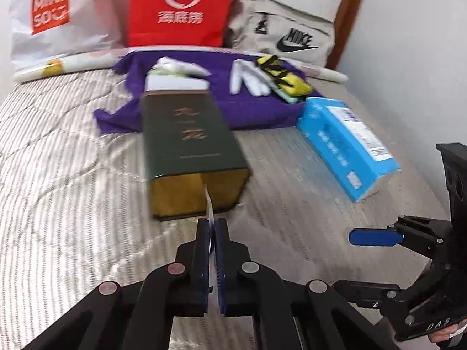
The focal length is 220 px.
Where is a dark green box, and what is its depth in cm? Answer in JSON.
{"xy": [192, 143], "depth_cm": 16.8}
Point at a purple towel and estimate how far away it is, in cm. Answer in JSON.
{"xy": [249, 110], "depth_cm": 27.5}
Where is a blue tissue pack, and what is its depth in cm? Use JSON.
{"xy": [345, 139], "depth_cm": 23.9}
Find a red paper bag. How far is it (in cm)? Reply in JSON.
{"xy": [180, 0], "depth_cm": 36.3}
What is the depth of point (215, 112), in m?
0.20
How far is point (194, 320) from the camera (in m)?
0.14
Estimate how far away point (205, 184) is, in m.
0.17
